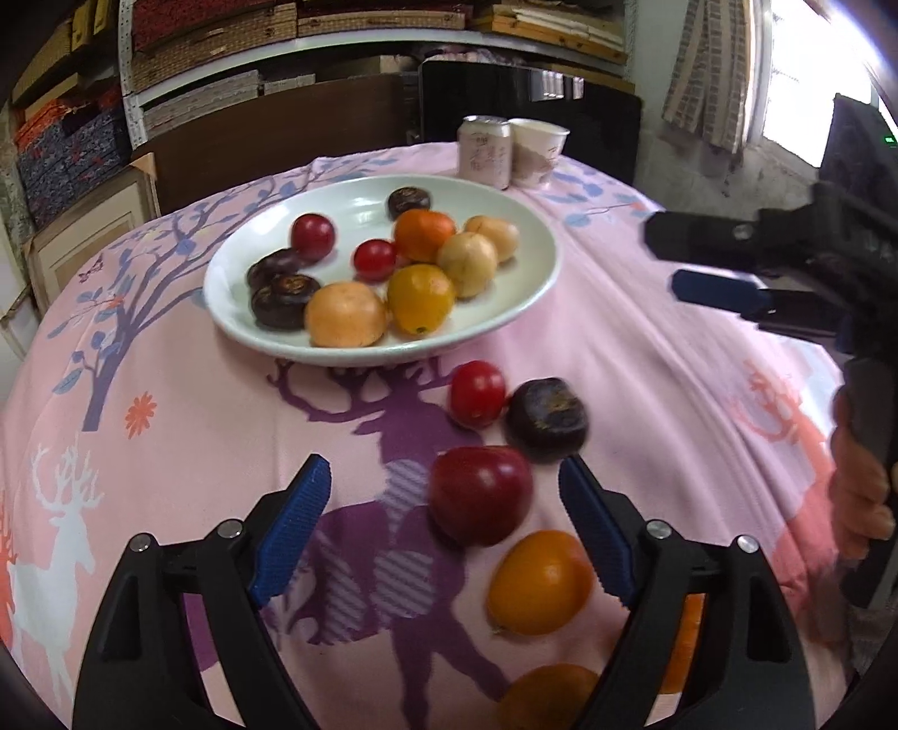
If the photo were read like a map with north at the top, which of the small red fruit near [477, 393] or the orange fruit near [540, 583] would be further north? the small red fruit
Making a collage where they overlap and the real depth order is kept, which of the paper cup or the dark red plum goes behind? the paper cup
